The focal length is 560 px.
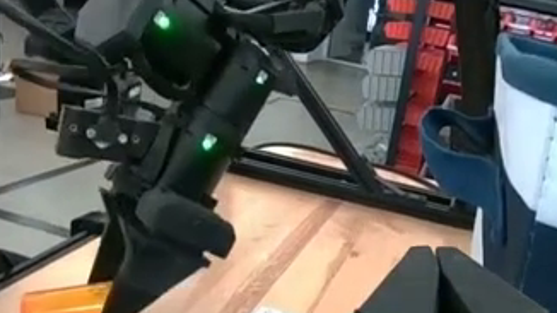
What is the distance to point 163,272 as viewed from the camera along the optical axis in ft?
1.19

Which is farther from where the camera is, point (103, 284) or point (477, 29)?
point (477, 29)

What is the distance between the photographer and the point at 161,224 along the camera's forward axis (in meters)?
0.35

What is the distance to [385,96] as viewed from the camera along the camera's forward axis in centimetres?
254.4

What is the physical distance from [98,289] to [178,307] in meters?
0.07

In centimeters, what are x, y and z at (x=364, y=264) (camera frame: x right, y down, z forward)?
(8.8, 10.9, 56.0)

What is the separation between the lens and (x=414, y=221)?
67.6cm

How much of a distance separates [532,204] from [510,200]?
0.03 m

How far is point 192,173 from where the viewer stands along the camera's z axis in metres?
0.38

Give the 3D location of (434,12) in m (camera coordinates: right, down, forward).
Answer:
(0.691, -0.635, 2.409)

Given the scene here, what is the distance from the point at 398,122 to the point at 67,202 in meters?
1.44

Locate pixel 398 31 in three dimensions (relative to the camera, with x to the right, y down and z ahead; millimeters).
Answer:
(564, -581, 2568)

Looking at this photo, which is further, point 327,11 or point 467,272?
point 327,11

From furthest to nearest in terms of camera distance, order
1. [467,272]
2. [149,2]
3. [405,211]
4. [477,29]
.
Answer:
[405,211] → [477,29] → [149,2] → [467,272]

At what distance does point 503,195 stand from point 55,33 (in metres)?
0.30

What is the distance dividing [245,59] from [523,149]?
27.1 cm

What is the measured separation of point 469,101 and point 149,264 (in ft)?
1.39

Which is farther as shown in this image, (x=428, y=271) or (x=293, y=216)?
(x=293, y=216)

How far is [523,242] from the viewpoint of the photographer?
0.14 metres

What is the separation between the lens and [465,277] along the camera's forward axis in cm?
8.5

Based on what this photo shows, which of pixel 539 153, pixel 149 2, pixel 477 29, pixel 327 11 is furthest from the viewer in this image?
pixel 477 29

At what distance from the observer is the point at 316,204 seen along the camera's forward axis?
0.70 metres

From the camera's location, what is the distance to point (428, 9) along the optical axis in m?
2.42
